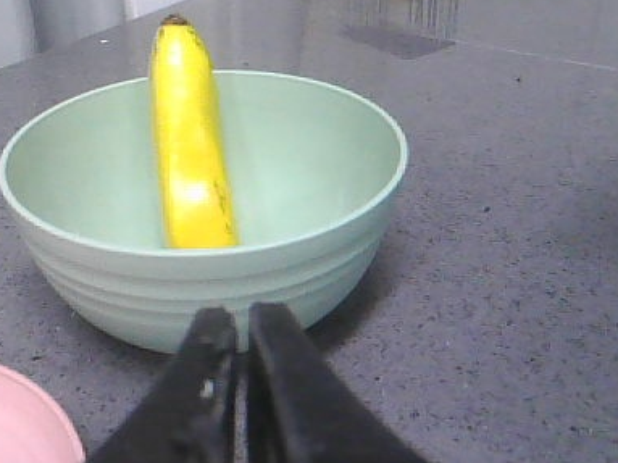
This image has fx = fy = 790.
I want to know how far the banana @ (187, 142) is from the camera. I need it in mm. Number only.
425

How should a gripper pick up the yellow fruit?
Grasp it gently around its upper part, which sticks up above the rim, and avoid squeezing hard enough to bruise it.

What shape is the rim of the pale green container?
Its rim is round, appearing as an oval from this angle.

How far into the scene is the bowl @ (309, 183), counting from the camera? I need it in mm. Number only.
460

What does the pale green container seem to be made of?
It seems to be made of smooth, rigid plastic.

